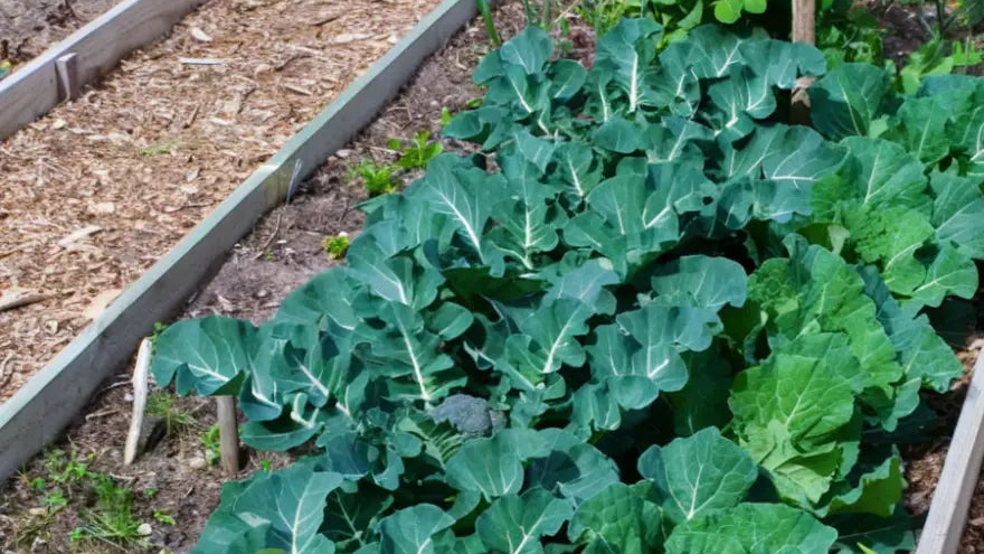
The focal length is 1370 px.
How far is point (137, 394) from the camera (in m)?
3.10
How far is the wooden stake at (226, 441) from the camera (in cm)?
293.2
